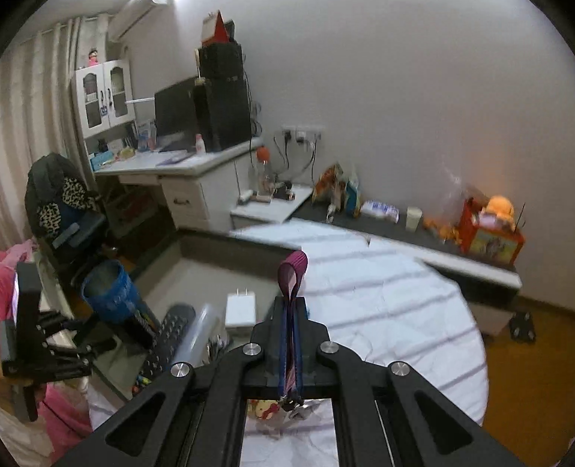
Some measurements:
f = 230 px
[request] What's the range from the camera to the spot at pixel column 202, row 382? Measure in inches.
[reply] Around 2.4 inches.
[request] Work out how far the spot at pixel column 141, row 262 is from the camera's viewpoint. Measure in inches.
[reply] Around 12.2 inches.
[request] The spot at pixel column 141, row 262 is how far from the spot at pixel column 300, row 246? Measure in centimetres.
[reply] Around 27.4 centimetres.
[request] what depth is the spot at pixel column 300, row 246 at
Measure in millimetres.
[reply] Around 412 millimetres.
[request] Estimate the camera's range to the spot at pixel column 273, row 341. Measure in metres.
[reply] Around 0.083 metres.
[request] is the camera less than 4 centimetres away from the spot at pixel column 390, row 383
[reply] No.
